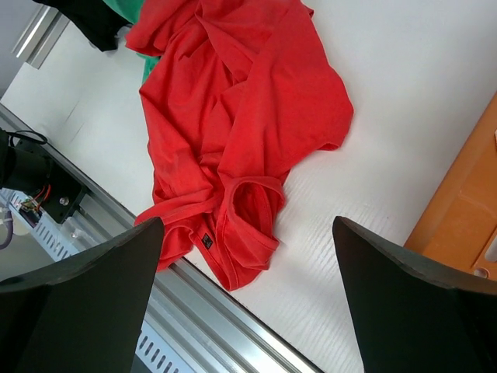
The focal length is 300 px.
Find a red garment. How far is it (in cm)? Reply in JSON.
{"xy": [244, 96], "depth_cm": 33.8}
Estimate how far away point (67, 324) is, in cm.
7.5
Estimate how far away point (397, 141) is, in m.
0.32
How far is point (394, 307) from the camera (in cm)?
8.8
